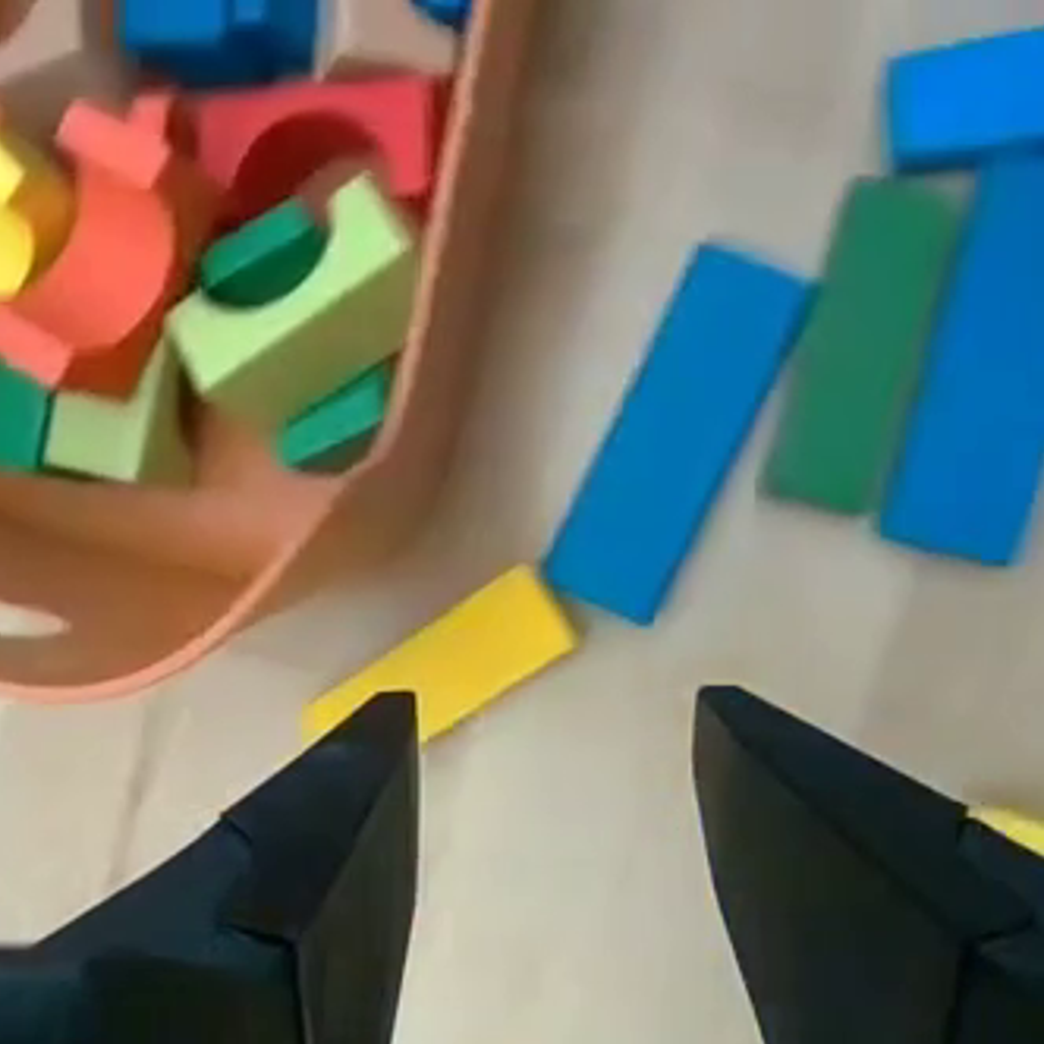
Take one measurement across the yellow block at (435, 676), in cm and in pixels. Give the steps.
Real span ≈ 2.5 cm
Edge pixels: (410, 638), (464, 719)
Span in pixels = √((464 − 410)² + (719 − 638)²) = 97 px
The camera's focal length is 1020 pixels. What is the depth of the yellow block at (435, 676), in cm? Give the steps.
Depth = focal length × real span ÷ span in pixels = 1020 × 2.5 ÷ 97 = 26.3 cm
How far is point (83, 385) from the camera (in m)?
0.26
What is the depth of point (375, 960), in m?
0.08
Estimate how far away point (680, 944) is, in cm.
25.8
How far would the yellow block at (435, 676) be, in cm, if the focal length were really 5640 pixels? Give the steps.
Depth = focal length × real span ÷ span in pixels = 5640 × 2.5 ÷ 97 = 145.4 cm
